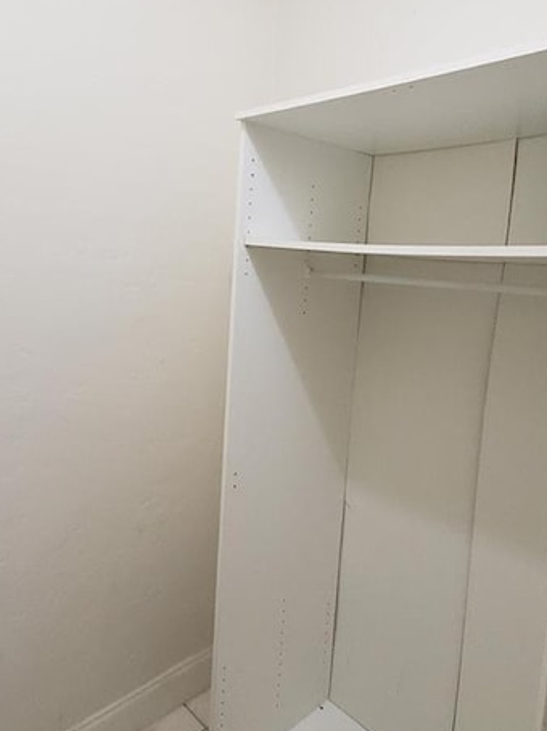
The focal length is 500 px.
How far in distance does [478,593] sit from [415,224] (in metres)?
1.00

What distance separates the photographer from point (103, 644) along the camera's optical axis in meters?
1.64

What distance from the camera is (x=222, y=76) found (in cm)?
153

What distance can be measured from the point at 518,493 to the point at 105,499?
3.71ft

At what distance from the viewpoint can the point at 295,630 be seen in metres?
1.64

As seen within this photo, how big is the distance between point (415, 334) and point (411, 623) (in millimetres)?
835

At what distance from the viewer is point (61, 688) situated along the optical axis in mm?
1562

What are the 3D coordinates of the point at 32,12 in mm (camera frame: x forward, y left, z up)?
(1121, 600, 884)

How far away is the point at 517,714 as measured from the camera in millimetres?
1393

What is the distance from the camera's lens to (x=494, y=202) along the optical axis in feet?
4.19

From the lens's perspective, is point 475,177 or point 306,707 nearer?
point 475,177

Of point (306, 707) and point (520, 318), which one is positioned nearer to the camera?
point (520, 318)

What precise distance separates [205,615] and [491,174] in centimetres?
173

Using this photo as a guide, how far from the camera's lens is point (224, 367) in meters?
1.77

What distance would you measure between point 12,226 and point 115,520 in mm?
917

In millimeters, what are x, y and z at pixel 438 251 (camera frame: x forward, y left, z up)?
(961, -312, 226)

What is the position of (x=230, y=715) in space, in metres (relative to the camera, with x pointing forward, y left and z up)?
(1.49, 0.12, -0.93)

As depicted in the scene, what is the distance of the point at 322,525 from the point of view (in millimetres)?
1642

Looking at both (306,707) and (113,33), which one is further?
(306,707)

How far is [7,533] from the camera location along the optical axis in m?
1.36

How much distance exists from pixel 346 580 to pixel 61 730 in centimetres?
94
